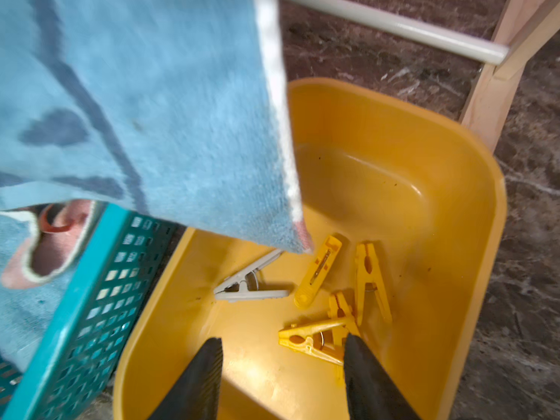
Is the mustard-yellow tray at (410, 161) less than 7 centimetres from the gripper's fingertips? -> no
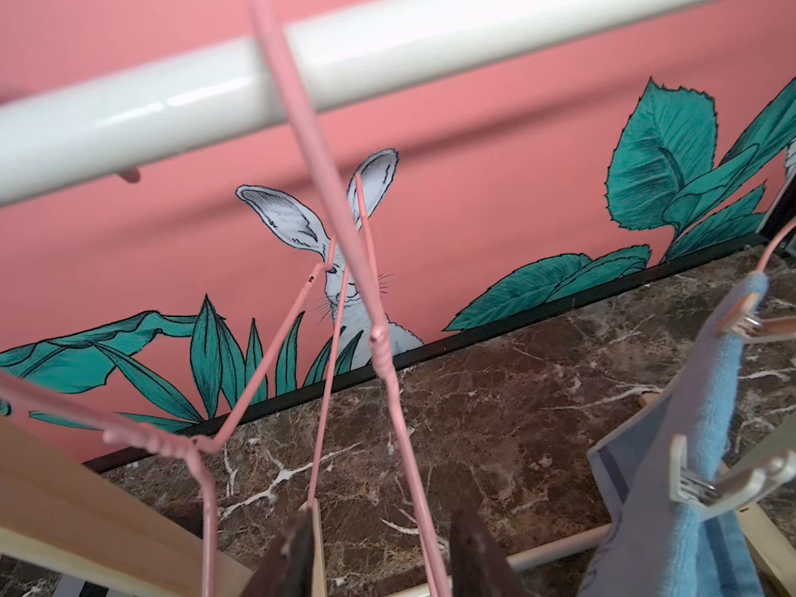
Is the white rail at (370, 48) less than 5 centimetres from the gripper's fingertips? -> no
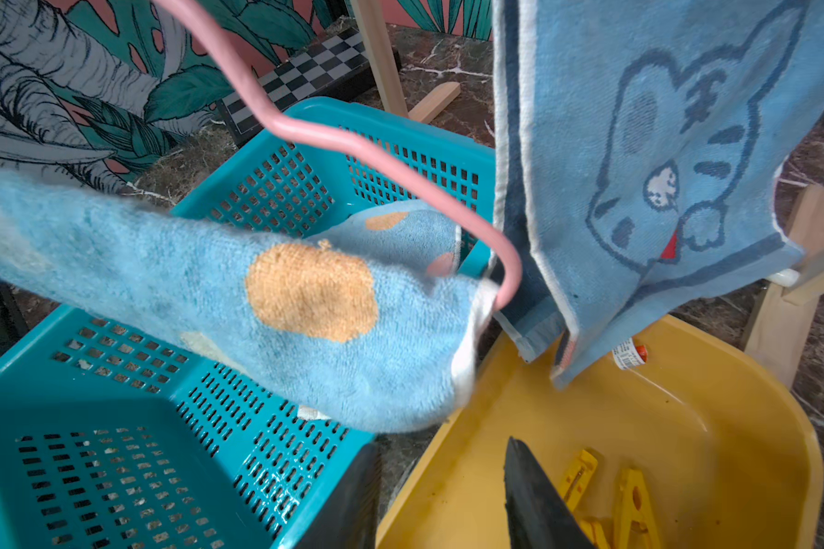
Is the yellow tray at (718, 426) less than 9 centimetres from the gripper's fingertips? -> no
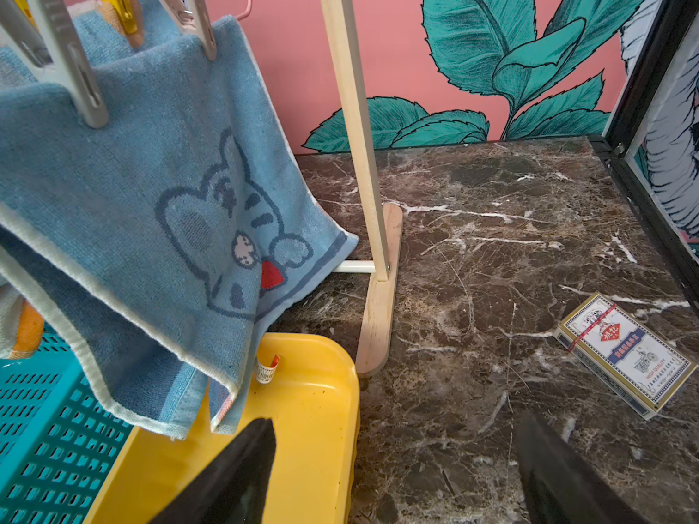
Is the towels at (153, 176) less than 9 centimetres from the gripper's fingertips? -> no
